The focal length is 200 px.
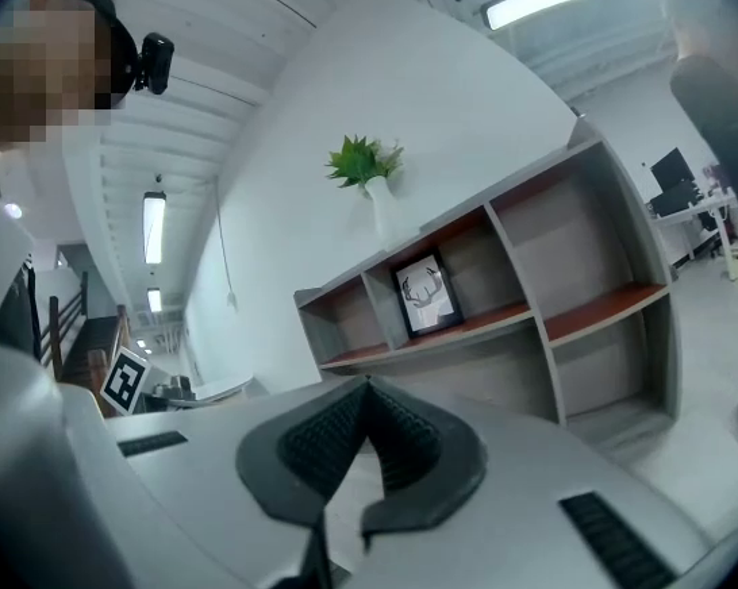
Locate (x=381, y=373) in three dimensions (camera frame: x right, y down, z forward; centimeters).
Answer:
(4.2, 26.7, 67.0)

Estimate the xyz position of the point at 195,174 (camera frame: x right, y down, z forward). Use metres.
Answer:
(-1.706, -1.130, 1.442)

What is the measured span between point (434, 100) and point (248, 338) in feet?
5.419

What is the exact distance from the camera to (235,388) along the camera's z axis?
1104 mm

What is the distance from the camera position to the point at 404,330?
0.537m

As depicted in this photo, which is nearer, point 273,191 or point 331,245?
point 331,245

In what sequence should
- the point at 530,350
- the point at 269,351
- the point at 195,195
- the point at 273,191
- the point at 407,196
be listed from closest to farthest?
1. the point at 530,350
2. the point at 407,196
3. the point at 273,191
4. the point at 269,351
5. the point at 195,195

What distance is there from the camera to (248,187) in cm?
114.2

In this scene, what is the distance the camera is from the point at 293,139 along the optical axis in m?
0.819

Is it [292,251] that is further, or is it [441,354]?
[292,251]

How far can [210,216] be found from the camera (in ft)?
5.666

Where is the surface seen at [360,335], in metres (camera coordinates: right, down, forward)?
(-0.031, 0.143, 0.702)

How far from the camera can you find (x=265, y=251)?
1045 millimetres

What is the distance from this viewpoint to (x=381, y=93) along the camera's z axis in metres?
0.523

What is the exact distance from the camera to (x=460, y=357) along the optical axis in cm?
51.1

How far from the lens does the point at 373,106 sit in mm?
550

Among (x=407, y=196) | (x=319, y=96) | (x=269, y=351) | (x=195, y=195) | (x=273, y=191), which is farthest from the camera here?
(x=195, y=195)

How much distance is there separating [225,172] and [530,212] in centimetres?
219.3

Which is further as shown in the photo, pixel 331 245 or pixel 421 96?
pixel 331 245

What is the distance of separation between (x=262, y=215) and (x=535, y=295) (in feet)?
4.138

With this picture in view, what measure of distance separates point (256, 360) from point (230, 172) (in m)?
1.519

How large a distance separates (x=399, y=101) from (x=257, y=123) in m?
1.196

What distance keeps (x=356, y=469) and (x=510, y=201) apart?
84.6cm
